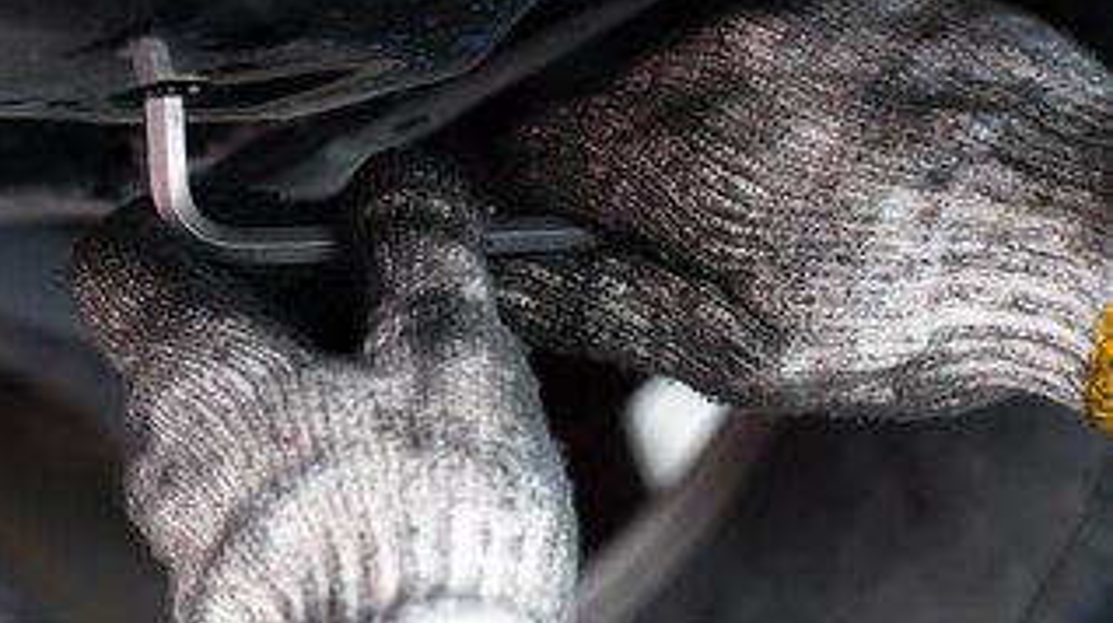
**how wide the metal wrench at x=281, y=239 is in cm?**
4.8

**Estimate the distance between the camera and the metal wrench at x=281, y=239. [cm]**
111.1

